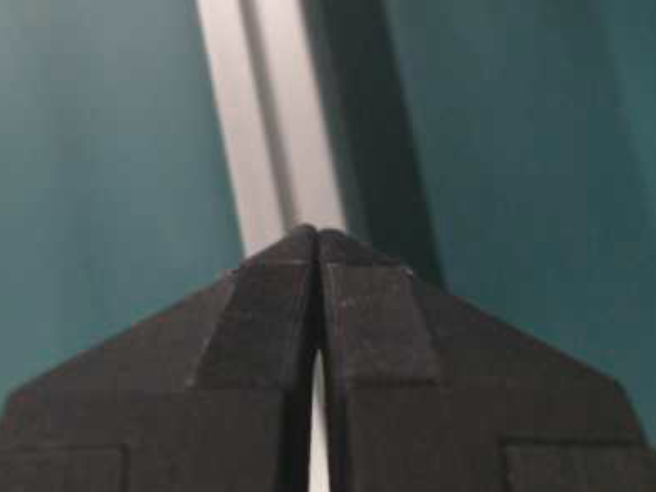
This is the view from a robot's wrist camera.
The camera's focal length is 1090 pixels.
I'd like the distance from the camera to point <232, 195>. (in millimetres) about 354 millimeters
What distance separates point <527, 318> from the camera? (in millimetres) about 341 millimeters
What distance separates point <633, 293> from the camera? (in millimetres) about 337 millimeters
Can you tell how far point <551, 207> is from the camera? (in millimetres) about 342 millimeters
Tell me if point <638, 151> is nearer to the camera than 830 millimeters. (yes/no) yes
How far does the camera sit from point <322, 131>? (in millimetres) about 307 millimeters
